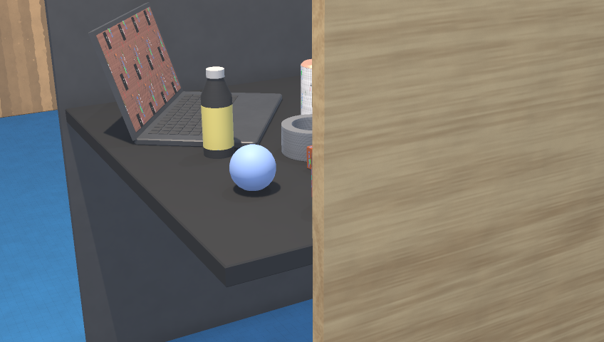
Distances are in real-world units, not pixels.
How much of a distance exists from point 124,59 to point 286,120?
0.319 m

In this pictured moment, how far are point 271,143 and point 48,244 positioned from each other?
1.271m

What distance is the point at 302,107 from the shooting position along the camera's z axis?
143.8 centimetres

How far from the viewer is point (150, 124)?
4.738 feet

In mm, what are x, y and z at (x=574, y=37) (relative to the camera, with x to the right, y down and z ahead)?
(265, -130, 764)

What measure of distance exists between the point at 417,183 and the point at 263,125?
2.434 ft

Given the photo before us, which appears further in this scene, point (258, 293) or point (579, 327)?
point (258, 293)

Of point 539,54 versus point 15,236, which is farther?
point 15,236

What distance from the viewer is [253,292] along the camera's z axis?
196.8 cm

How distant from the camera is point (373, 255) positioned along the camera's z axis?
722mm

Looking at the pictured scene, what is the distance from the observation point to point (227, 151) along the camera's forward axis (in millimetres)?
1304

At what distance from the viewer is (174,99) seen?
159.7 centimetres

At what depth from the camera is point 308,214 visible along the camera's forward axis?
3.564 ft

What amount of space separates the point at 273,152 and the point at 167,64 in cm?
40.6

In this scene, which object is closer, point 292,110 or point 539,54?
point 539,54

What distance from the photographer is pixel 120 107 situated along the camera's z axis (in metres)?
1.349

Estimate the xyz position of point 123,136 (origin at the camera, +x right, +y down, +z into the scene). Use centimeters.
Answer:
(-32.2, -6.2, 141.7)
